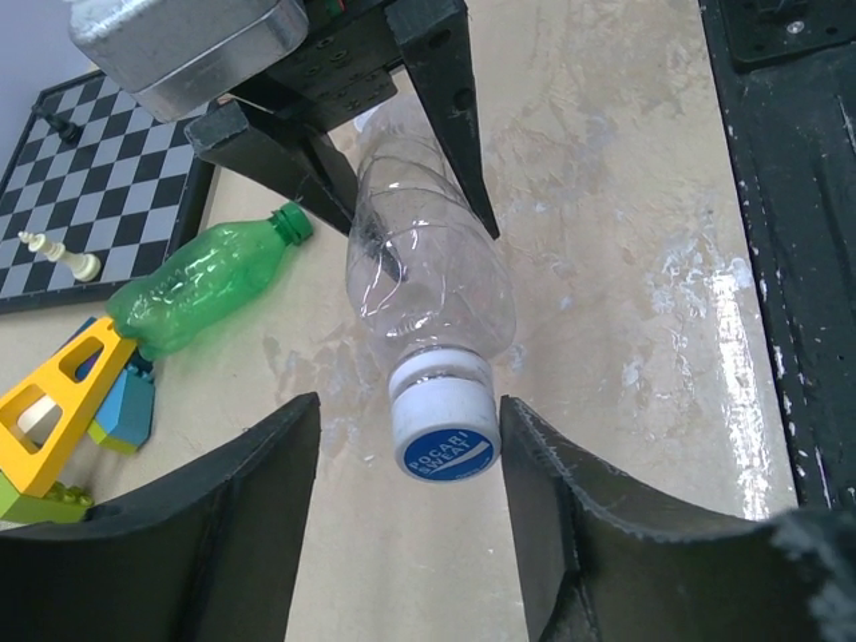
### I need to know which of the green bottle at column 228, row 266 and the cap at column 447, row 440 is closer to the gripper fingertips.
The closer one is the cap.

